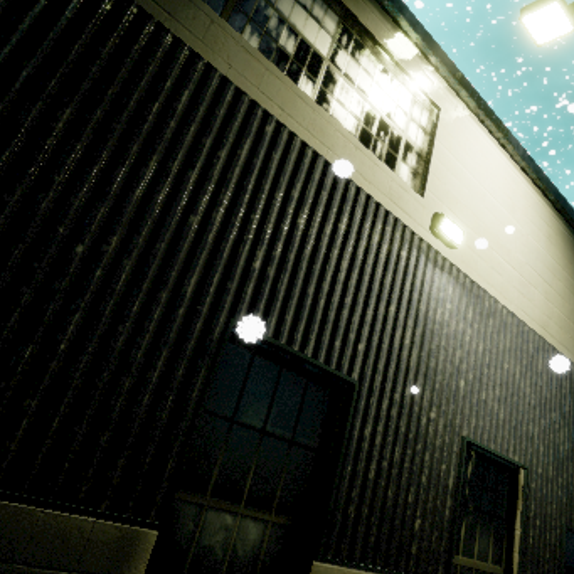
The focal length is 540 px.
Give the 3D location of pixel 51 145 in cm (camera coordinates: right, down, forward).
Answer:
(-156, -97, 374)

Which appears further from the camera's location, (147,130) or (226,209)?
(226,209)

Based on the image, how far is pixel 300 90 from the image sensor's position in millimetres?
5290

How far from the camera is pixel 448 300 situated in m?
6.53

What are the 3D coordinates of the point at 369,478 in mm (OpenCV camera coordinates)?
(818, 1807, 5305)

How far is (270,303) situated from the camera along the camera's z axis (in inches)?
188

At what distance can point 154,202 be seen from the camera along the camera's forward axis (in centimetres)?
417

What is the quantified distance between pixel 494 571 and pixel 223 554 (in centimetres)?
405

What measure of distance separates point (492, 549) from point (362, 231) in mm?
4326

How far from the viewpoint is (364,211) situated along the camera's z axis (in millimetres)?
5709

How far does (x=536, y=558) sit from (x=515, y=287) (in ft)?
11.7

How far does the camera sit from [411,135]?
6.71m

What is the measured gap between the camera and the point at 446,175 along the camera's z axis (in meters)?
6.86

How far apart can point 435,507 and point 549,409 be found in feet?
10.2

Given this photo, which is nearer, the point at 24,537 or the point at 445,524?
the point at 24,537

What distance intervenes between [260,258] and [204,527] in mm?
2120

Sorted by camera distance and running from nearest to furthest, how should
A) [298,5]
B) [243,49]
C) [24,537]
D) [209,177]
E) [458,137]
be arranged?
[24,537], [209,177], [243,49], [298,5], [458,137]

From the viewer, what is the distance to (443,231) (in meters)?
6.39

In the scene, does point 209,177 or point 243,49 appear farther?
point 243,49

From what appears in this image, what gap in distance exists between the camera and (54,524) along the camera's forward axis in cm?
357

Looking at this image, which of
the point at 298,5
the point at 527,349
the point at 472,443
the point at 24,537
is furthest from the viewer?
the point at 527,349

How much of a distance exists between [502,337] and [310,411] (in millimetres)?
3515

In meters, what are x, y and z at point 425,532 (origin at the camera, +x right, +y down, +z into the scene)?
(1.46, 2.52, 5.74)
